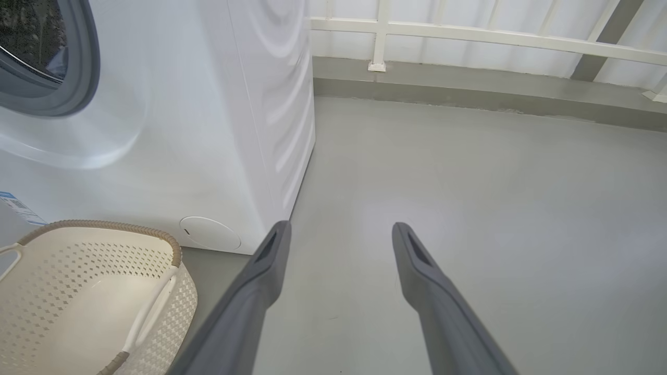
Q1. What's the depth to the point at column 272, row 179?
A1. 15.9 in or so.

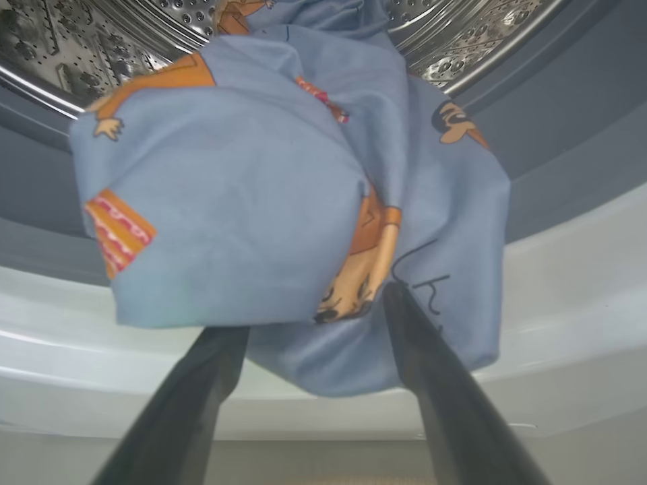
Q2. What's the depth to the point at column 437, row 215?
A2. 3.4 in or so.

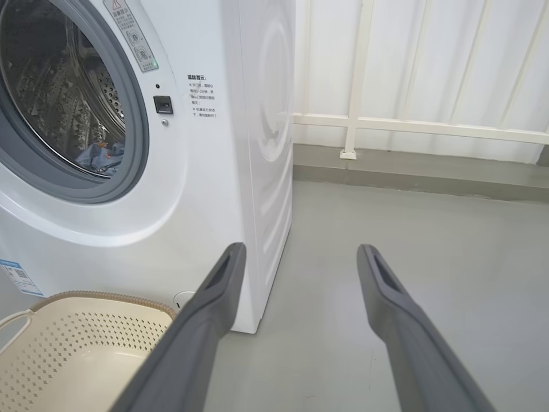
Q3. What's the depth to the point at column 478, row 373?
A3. 17.9 in or so.

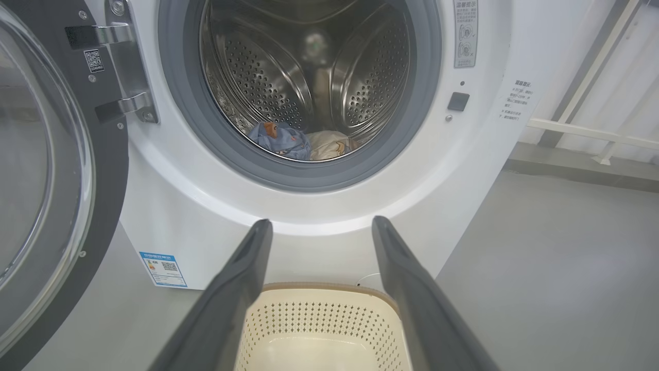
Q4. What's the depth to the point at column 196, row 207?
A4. 14.7 in or so.

